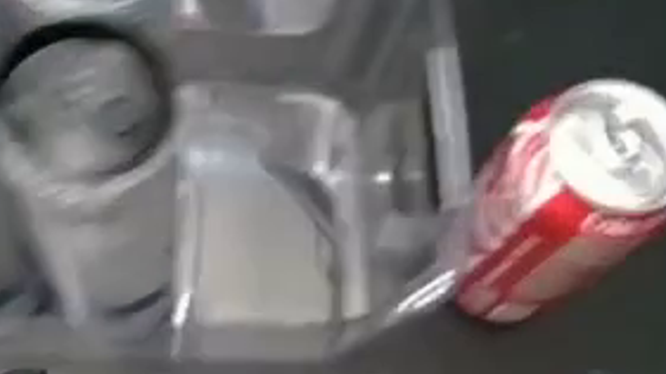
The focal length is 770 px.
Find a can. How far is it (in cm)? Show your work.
Position in the image: (586, 173)
Endpoints: (513, 131), (610, 266)
Size in the image = √((610 - 513)² + (266 - 131)²) = 166 px
True size ≈ 6.3 cm
Distance from the camera = focal length × true size / size in the image = 770 × 6.3 / 166 = 29.2 cm
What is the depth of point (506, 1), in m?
0.451
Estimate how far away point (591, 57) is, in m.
0.442
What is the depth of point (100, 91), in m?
0.221
